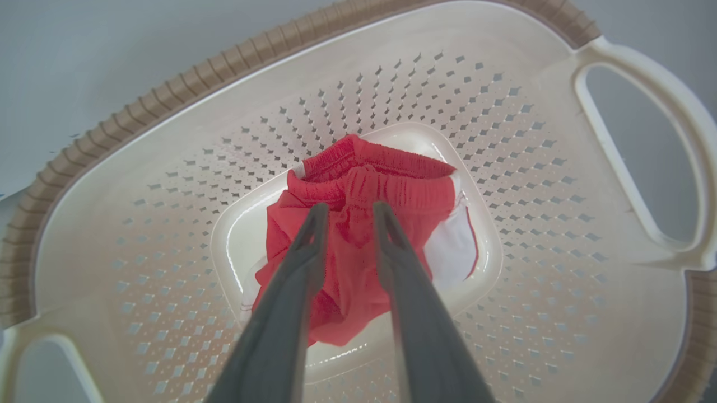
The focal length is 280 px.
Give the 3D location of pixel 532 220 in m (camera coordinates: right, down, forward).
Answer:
(0.145, 0.022, 0.225)

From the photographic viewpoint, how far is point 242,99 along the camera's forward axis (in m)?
0.13

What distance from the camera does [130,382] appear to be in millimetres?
135

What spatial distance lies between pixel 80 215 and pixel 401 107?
19.9cm

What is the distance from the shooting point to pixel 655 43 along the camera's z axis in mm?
273

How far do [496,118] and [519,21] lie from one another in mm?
79

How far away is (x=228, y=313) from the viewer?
8.77 inches

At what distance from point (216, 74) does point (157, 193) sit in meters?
0.09

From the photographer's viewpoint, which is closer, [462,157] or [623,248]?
[623,248]

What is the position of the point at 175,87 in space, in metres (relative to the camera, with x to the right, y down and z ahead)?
(-0.072, -0.043, 0.109)

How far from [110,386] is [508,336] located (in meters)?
0.25

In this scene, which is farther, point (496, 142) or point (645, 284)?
point (496, 142)

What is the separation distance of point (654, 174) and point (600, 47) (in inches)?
9.39

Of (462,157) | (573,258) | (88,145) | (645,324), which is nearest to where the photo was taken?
(88,145)

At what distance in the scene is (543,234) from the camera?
220mm

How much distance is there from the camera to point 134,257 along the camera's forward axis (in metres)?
0.16

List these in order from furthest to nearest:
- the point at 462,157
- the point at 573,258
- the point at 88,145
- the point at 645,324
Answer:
the point at 462,157 → the point at 573,258 → the point at 645,324 → the point at 88,145

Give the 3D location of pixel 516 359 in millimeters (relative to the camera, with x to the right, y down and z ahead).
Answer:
(115, 119, 195)

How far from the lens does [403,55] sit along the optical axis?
0.501 feet

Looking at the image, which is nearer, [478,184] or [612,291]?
[612,291]

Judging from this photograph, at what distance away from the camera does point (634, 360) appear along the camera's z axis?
0.464 ft

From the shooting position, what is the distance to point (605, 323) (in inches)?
6.54

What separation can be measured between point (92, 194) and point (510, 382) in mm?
268
